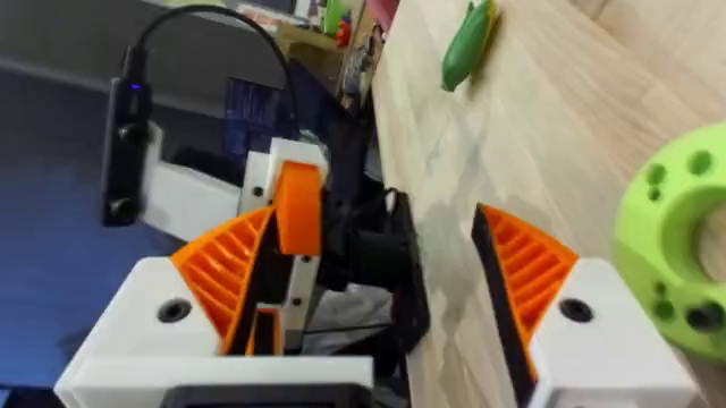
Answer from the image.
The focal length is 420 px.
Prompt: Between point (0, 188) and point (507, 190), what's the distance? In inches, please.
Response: around 102.3 in

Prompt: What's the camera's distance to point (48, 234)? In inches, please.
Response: around 79.3 in

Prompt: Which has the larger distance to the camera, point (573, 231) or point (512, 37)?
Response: point (512, 37)

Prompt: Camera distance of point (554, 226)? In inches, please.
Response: around 10.3 in

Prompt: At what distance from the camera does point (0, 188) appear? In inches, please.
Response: around 81.0 in

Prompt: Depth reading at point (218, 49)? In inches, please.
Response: around 101.0 in

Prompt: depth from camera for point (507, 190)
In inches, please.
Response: around 12.5 in

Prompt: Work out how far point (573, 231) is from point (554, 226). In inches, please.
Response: around 0.7 in

